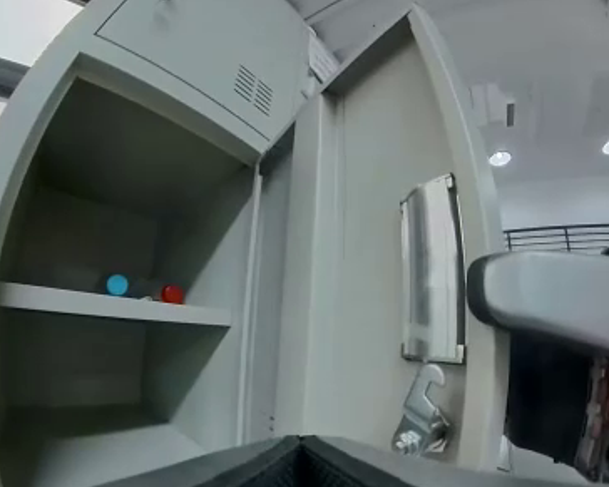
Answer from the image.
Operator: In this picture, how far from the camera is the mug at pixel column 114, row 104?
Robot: not in frame
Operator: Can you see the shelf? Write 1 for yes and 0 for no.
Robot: 1
